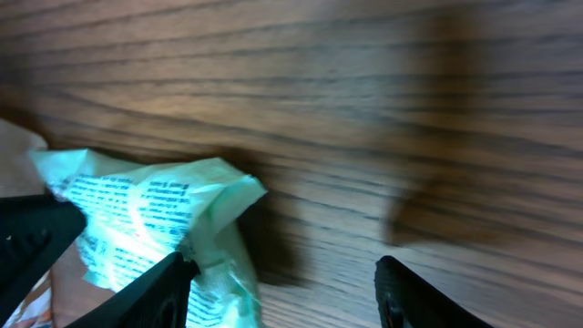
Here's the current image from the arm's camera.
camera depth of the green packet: 10.3 cm
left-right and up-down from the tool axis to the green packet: left: 4.5 cm and up: 1.4 cm
